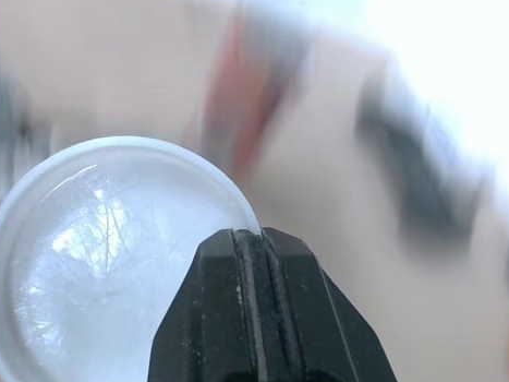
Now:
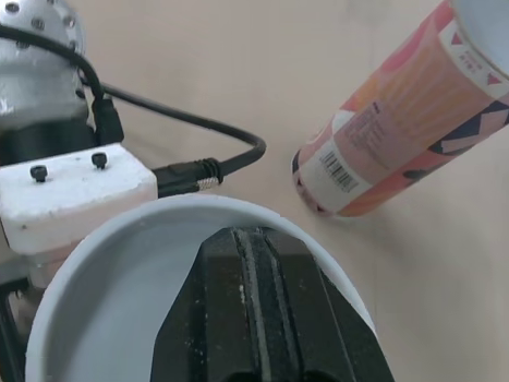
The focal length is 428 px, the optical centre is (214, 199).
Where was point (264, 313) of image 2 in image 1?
on the gripper
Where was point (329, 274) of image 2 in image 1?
on the gripper
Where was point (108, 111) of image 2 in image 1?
moved
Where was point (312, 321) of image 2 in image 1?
on the gripper
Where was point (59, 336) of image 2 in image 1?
on the gripper
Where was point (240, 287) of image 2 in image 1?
on the gripper
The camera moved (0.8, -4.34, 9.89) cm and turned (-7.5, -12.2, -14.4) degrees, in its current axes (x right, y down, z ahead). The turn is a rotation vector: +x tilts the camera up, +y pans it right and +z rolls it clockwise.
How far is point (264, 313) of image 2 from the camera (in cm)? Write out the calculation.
Match in image 1: it moves with the camera, so can't triangulate
Depth ≈ 6.4 cm
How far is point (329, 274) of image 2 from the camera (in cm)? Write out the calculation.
Match in image 1: it moves with the camera, so can't triangulate
Depth ≈ 9.5 cm
